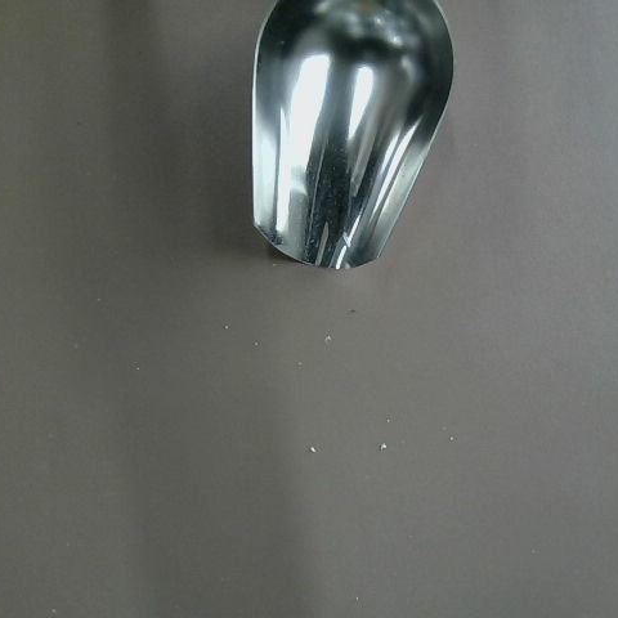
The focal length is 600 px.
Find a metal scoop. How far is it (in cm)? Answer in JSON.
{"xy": [354, 74], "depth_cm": 30.1}
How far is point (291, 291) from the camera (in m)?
0.332
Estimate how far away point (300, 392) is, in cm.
33.4
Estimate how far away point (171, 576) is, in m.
0.336
